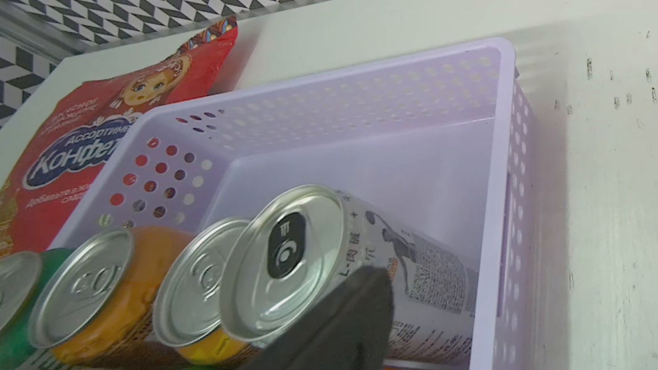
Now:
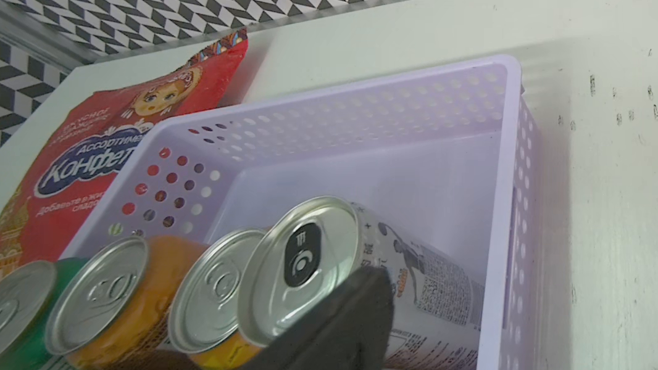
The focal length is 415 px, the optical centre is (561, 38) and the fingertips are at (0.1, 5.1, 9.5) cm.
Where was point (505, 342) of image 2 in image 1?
[500, 330]
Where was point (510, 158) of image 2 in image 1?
[504, 143]
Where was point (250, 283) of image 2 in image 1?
[233, 275]
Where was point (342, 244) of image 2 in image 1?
[327, 234]
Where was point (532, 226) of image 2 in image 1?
[528, 212]
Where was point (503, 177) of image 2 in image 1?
[497, 163]
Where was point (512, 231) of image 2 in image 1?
[507, 217]
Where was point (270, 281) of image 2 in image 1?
[253, 272]
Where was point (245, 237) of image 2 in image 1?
[231, 227]
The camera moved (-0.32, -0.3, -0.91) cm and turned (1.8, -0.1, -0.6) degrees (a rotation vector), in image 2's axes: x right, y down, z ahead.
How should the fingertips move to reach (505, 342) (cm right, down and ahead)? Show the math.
In image 1: (500, 330)
Lens distortion: small
Without the rotation = (500, 330) rotated by (-1.8, 0.1, 0.6) degrees = (496, 349)
Disparity in x = 496 - 505 = -9 px, too small to triangulate
Depth by eye: about 20.9 cm
Right of the camera: about -2.9 cm
Down from the camera: about 14.3 cm
From the fingertips = (right, down, depth) - fingertips = (-2.9, 14.3, 20.9) - (0.1, 5.1, 9.5) = (-3.0, 9.2, 11.4) cm
Would closing now pinch that exact spot? no
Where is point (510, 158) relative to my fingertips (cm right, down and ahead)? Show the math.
In image 1: (504, 143)
Lens distortion: small
Without the rotation = (504, 143) rotated by (-1.8, 0.1, 0.6) degrees = (503, 156)
Disparity in x = 503 - 510 = -7 px, too small to triangulate
Depth by eye: about 25.1 cm
Right of the camera: about -3.1 cm
Down from the camera: about 6.8 cm
From the fingertips = (right, down, depth) - fingertips = (-3.1, 6.8, 25.1) - (0.1, 5.1, 9.5) = (-3.2, 1.7, 15.6) cm
Would closing now pinch that exact spot? no
